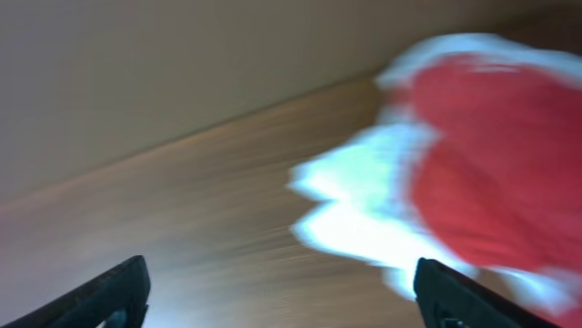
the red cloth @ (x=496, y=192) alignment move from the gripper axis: right by 21 cm; down by 8 cm
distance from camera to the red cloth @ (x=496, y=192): 30 cm
